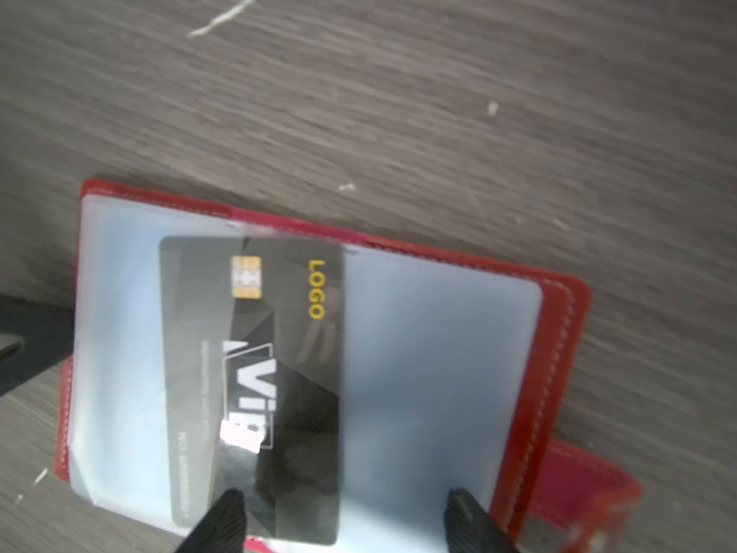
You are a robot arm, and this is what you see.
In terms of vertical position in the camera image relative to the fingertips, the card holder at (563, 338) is further up.
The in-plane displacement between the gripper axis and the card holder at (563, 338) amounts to 5.4 centimetres right and 4.0 centimetres up.
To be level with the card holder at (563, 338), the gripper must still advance 1.5 centimetres.
